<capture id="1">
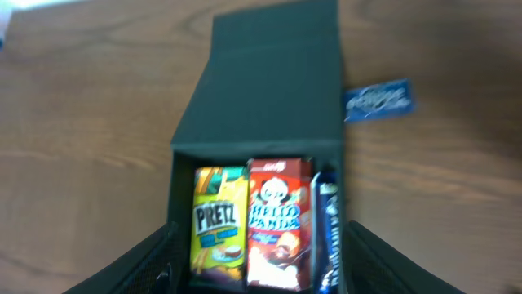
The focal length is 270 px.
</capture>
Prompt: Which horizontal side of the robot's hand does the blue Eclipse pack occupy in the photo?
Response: right

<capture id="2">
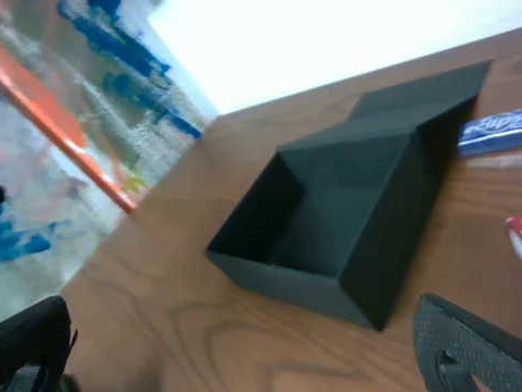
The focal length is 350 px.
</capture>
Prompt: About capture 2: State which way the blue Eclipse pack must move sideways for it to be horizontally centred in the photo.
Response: left

